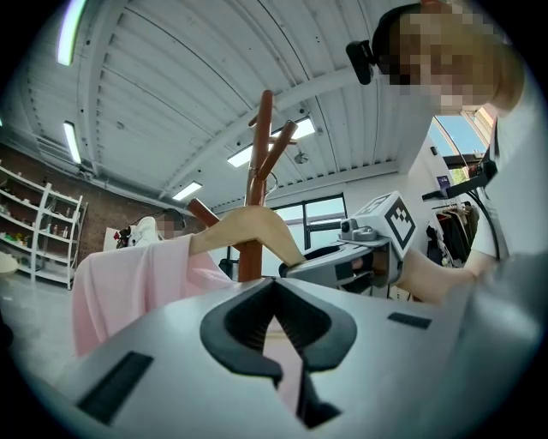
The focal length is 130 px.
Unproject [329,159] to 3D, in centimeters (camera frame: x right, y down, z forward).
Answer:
(103.5, -110.2, 219.6)

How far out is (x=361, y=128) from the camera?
1427 mm

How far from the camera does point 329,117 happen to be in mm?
1354

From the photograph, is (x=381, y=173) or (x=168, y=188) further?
(x=168, y=188)

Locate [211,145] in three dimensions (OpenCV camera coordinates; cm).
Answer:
(-88.7, -105.8, 161.9)

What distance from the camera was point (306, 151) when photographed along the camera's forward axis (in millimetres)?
2018

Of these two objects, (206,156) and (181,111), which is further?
(206,156)

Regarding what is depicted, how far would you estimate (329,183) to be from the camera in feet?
8.67

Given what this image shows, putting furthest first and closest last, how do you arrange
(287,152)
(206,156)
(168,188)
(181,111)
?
(168,188)
(287,152)
(206,156)
(181,111)

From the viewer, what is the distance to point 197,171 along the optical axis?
2.46m

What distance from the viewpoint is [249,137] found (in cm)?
173.4

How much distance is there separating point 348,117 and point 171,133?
8.309 feet

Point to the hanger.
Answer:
[249,227]

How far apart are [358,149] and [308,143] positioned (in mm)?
902

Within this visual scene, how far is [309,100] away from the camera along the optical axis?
1.17m

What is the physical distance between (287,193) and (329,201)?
102.9cm

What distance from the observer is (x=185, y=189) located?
241.7 centimetres

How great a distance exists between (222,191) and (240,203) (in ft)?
2.23
